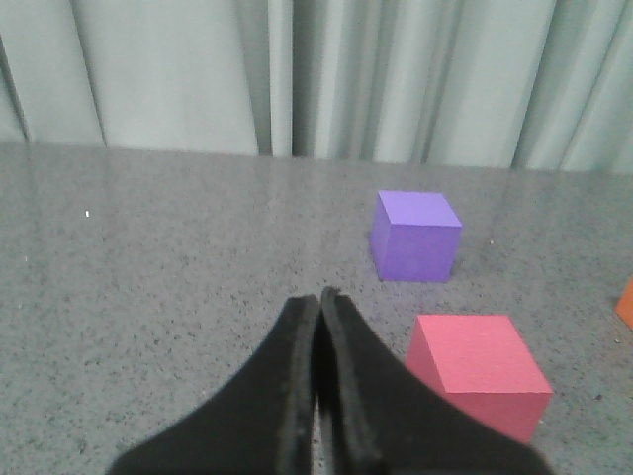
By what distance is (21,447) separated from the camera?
0.881ft

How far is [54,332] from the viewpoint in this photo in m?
0.345

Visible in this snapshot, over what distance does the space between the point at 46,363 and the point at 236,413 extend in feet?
1.018

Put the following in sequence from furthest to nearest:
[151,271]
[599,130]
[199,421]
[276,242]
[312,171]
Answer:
[599,130], [312,171], [276,242], [151,271], [199,421]

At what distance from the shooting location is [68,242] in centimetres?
43.9

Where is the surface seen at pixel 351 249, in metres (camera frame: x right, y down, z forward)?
(0.033, 0.033, 0.465)

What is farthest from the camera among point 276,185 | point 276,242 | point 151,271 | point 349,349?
point 276,185

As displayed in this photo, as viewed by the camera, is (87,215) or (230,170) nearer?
(87,215)

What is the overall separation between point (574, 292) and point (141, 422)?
36.6 cm

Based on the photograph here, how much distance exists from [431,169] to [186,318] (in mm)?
403

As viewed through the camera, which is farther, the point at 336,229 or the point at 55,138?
the point at 55,138

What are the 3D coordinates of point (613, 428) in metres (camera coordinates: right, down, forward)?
(0.189, 0.136, 0.310)

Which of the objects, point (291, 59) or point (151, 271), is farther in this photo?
point (291, 59)

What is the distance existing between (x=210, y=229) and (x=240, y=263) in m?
0.065

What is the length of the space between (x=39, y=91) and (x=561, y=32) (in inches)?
25.43

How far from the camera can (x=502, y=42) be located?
601 mm

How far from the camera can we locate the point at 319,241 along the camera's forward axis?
473 mm

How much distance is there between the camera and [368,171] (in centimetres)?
63.0

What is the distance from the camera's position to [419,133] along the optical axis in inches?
26.75

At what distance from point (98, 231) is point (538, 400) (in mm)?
390

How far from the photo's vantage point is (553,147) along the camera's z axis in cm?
67.0

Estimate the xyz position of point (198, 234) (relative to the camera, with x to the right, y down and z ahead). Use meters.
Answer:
(-0.115, 0.018, 0.468)

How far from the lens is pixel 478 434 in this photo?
0.209ft
